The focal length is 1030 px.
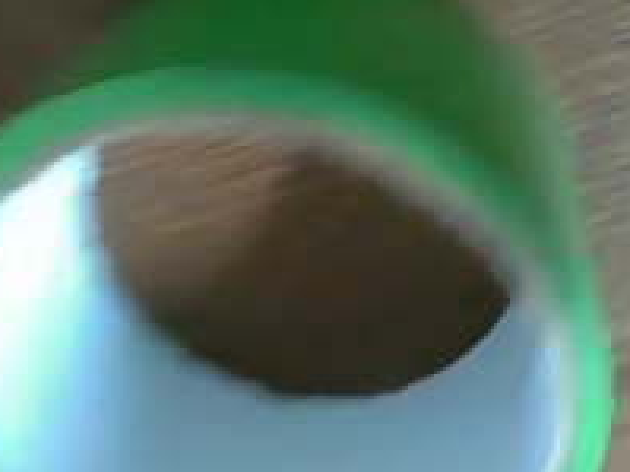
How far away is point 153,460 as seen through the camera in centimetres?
17.3

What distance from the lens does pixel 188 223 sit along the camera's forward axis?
0.176 m

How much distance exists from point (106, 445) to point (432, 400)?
56 millimetres

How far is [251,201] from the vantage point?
172 mm

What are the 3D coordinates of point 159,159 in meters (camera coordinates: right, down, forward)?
(-0.025, -0.013, 0.171)

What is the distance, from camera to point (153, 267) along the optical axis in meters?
0.182

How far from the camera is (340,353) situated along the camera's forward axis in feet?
0.607

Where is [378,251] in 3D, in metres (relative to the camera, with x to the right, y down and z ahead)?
(0.011, 0.003, 0.174)

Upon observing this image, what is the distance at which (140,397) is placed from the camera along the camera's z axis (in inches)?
7.14

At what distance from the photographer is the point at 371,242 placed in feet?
0.568

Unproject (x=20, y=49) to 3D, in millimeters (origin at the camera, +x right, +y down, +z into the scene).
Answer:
(-46, -30, 165)

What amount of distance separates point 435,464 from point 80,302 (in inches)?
2.61

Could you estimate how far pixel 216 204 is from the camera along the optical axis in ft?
0.570

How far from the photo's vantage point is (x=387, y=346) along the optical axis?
0.183 meters
